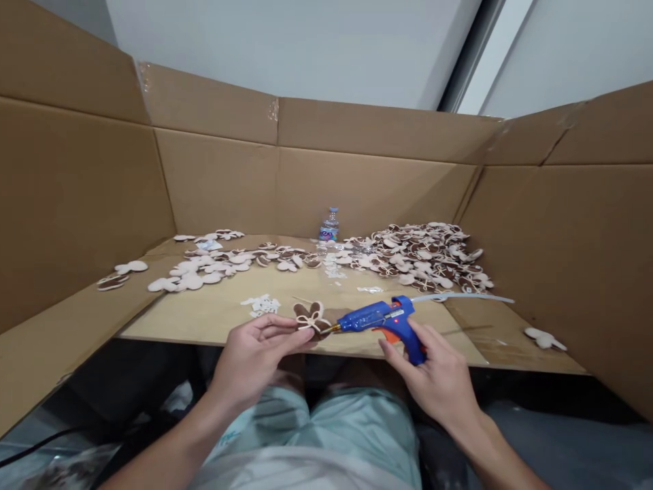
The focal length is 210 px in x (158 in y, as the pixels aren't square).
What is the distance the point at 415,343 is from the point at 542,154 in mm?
678

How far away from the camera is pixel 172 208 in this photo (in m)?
0.705

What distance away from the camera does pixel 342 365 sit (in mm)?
587

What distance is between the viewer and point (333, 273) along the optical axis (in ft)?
2.106

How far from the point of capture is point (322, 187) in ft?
2.648

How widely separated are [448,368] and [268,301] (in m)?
0.359

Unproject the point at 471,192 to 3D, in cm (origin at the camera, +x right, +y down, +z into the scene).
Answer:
(51.3, -24.7, 77.5)

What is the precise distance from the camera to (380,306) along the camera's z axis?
272 mm

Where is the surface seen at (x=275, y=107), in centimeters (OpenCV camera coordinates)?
(-16.1, -57.4, 65.7)

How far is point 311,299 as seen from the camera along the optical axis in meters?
0.511

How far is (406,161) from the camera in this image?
0.776 m

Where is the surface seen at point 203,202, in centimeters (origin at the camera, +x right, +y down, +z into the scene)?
(-43.4, -20.0, 73.4)

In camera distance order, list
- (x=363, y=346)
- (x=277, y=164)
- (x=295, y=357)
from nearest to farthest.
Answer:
(x=363, y=346)
(x=295, y=357)
(x=277, y=164)

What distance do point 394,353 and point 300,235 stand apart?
2.315 feet

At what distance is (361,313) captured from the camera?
0.265 metres

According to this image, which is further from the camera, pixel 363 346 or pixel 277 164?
pixel 277 164

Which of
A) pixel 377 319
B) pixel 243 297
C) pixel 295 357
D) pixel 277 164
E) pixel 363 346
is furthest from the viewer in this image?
pixel 277 164

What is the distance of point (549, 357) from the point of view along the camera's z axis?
0.421m

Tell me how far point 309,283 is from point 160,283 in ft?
1.112

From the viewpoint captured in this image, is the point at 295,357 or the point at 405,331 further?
the point at 295,357

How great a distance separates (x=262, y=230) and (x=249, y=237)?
0.069 metres

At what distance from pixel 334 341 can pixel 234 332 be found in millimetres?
219
